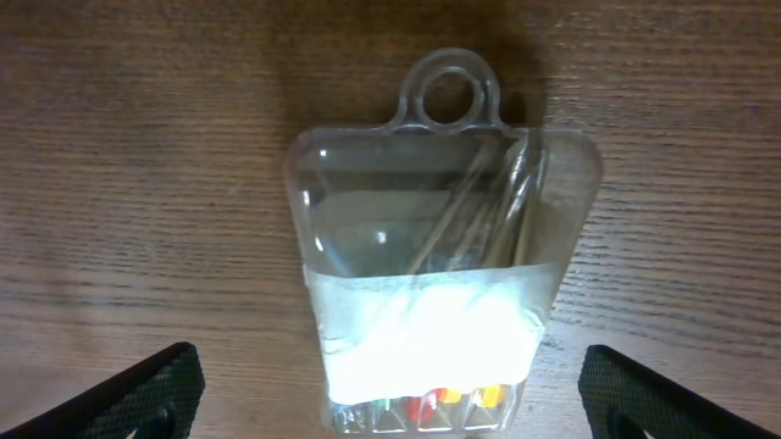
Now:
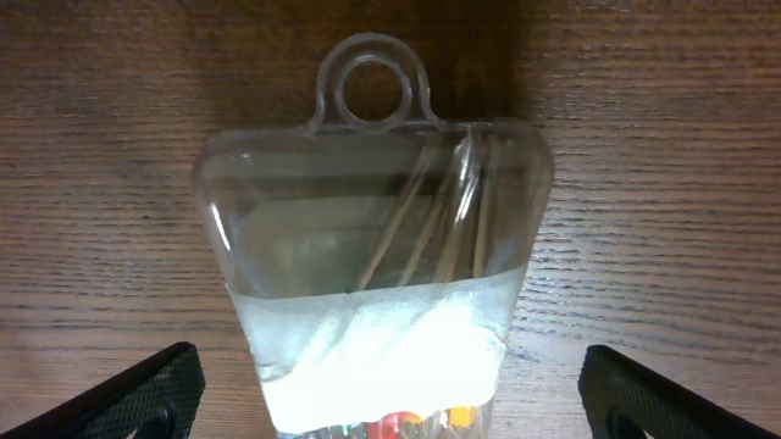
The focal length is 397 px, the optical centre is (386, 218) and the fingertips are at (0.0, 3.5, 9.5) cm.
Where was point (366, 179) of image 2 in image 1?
[419, 175]
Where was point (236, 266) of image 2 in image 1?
[315, 248]
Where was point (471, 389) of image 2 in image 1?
[508, 368]
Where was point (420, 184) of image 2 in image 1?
[475, 181]
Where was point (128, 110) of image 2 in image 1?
[208, 105]
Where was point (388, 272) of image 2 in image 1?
[438, 259]
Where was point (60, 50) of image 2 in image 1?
[153, 51]
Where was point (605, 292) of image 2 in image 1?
[630, 285]
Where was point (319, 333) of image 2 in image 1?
[387, 310]
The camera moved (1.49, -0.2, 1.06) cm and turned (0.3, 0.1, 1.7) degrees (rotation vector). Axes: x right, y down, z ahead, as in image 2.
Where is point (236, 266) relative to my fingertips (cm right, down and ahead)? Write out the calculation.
In image 1: (315, 248)
Lens distortion: small
With the camera's turn undone = (315, 248) rotated by (-0.3, -0.1, -1.7) degrees = (315, 252)
Disparity in x = 315 - 236 = 79 px
Pixels from centre = 315 - 386 = -71 px
Depth = (focal length · move right - pixels from centre · move ahead) / disparity = (397 · 1.49 - (-71) · 1.06) / 79 = (591.53 - (-75.26)) / 79 = 666.79 / 79 = 8.4 cm
Right of the camera = (x - centre x) · depth / focal length = (236 - 386) · 8.4 / 397 = -3.2 cm
Down from the camera = (y - centre y) · depth / focal length = (266 - 218) · 8.4 / 397 = 1.0 cm
Offset = (right, down, depth) - fingertips = (-3.2, 1.0, 8.4) - (0.0, 3.5, 9.5) = (-3.2, -2.5, -1.1) cm
Would the fingertips close on that exact spot? no
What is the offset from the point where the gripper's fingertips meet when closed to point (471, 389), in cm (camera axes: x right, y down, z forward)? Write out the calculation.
In image 1: (508, 368)
Lens distortion: small
With the camera's turn undone = (508, 368) rotated by (-0.3, -0.1, -1.7) degrees = (512, 367)
Disparity in x = 512 - 471 = 41 px
Pixels from centre = 512 - 386 = 126 px
Depth = (focal length · move right - pixels from centre · move ahead) / disparity = (397 · 1.49 - 126 · 1.06) / 41 = (591.53 - 133.56) / 41 = 457.97 / 41 = 11.2 cm
Right of the camera = (x - centre x) · depth / focal length = (471 - 386) · 11.2 / 397 = 2.4 cm
Down from the camera = (y - centre y) · depth / focal length = (389 - 218) · 11.2 / 397 = 4.8 cm
Offset = (right, down, depth) - fingertips = (2.4, 4.8, 11.2) - (0.0, 3.5, 9.5) = (2.4, 1.3, 1.7) cm
Would the fingertips close on that exact spot? no
